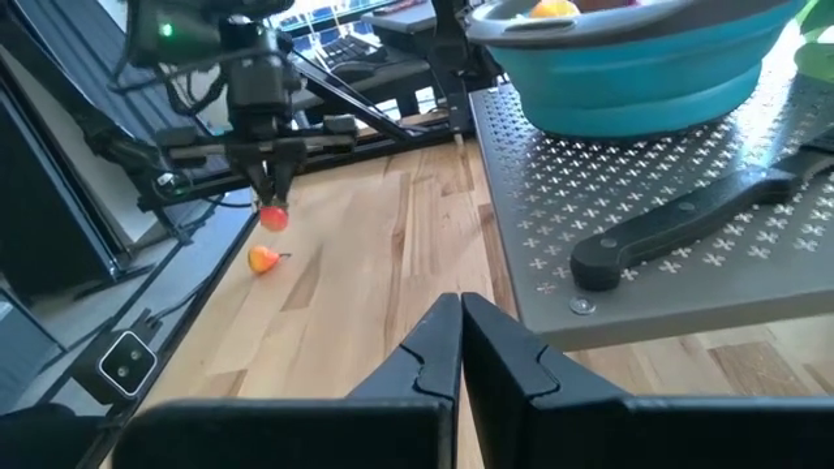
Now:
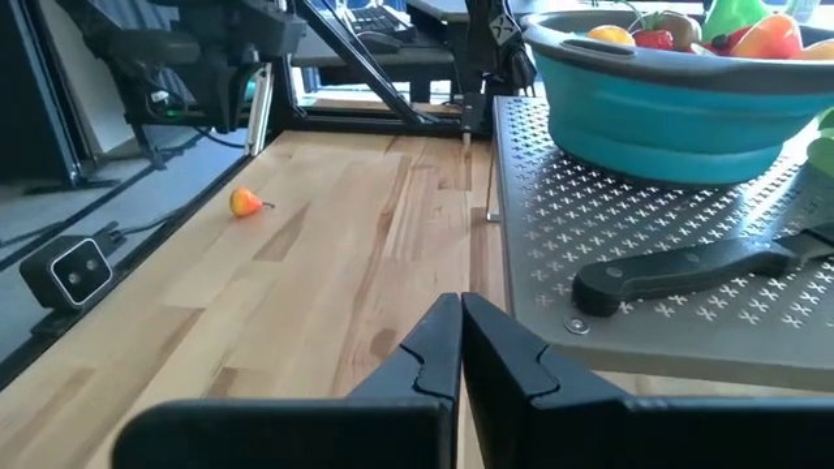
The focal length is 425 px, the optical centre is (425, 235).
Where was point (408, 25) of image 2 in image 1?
[378, 46]
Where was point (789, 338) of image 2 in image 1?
[805, 263]
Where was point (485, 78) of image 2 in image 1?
[461, 76]
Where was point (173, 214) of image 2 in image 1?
[201, 287]
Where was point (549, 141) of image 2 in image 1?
[528, 124]
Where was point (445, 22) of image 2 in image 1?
[412, 33]
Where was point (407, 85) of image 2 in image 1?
[394, 101]
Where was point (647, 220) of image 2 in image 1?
[638, 178]
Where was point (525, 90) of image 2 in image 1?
[503, 76]
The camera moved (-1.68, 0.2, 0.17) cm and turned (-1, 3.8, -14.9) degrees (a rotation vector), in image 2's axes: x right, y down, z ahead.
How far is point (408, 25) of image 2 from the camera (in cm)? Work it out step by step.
In image 1: (378, 46)
Lens distortion: small
Corrected for the turn = (378, 46) rotated by (1, -3.8, 14.9) degrees = (401, 27)
Shift in x = 401 − 408 = -7 px, too small to triangulate
Depth ≈ 104.3 cm
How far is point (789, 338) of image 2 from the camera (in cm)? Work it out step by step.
In image 1: (805, 263)
Lens distortion: small
Corrected for the turn = (805, 263) rotated by (1, -3.8, 14.9) degrees = (739, 342)
Shift in x = 739 − 789 = -50 px
Pixels from centre = 739 − 425 = 314 px
Depth = (focal length × move right − pixels from centre × move ahead) / shift = (425 × (-1.68) − 314 × 0.17) / (-50) = (-714 − 53.38) / (-50) = -767.38 / (-50) = 15.3 cm
